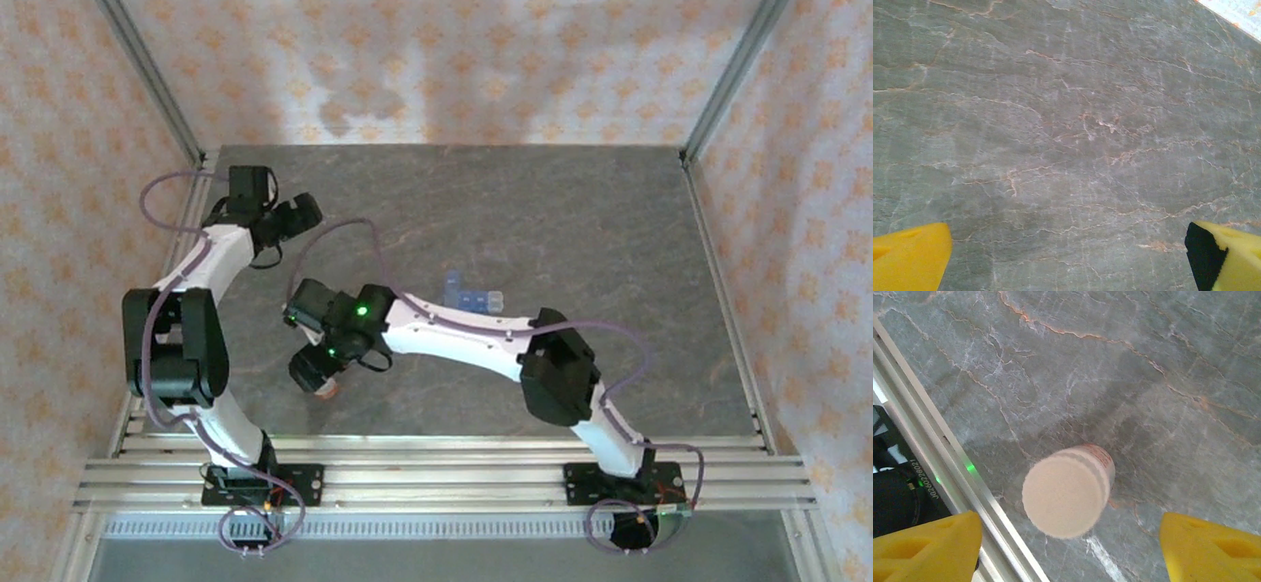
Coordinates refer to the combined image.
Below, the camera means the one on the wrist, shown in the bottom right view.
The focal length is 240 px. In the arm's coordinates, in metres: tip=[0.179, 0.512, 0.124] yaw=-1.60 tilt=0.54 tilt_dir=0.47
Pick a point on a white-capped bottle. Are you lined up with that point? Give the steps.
White-capped bottle: pixel (1064, 494)
Spot straight below the gripper: (1081, 510)
Gap right in the picture ≈ -0.008 m
Gap up in the picture ≈ 0.007 m
Picture right, in the arm's axes = (cos(yaw), sin(yaw)) = (cos(-1.60), sin(-1.60)) = (-0.029, -1.000)
Picture up, in the arm's axes = (-sin(yaw), cos(yaw)) = (1.000, -0.029)
Move = gap right × picture right + gap up × picture up = -0.008 × (-0.029, -1.000) + 0.007 × (1.000, -0.029) = (0.007, 0.008) m
Goal = tip + move = (0.179, 0.512) + (0.007, 0.008) = (0.186, 0.520) m
Length of the move = √(0.007² + 0.008²) = 0.011 m
Lined up (within 0.02 m)? 0.011 < 0.02, so yes
